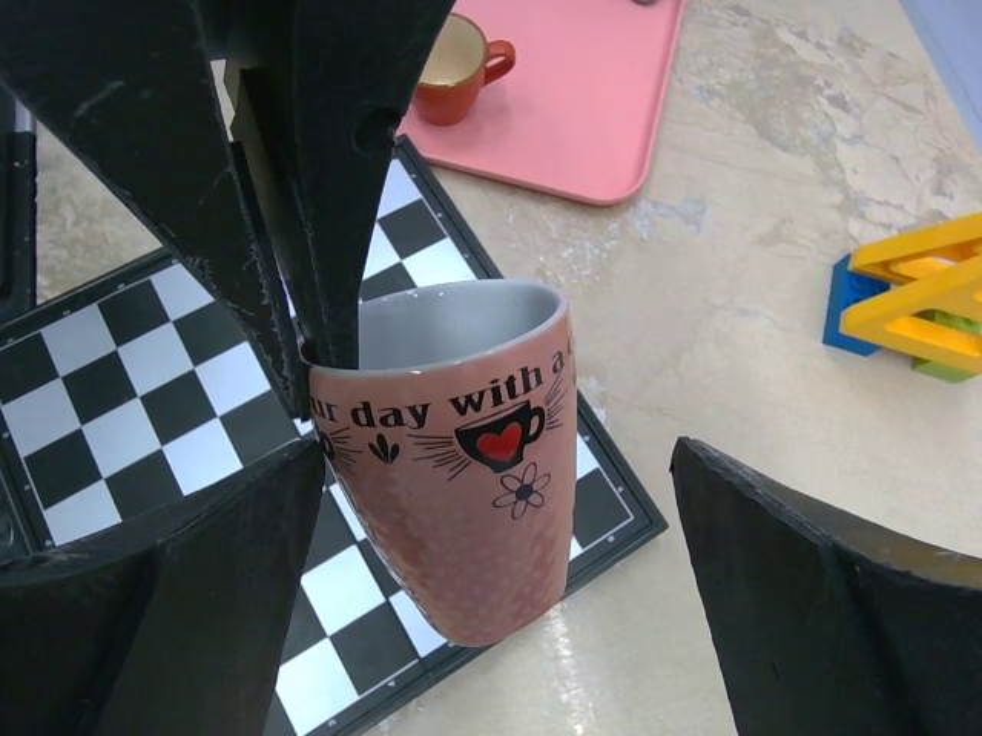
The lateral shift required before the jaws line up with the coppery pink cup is 1.0 centimetres to the left.
